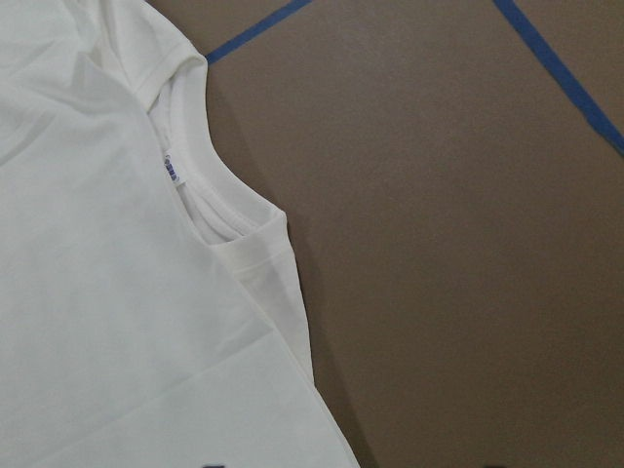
the surface at (369,429) camera distance = 25 centimetres
shallower of the surface at (416,397) and the surface at (395,99) = the surface at (416,397)
distance camera to the surface at (93,439) = 29 centimetres
depth of the surface at (479,236) = 26 centimetres
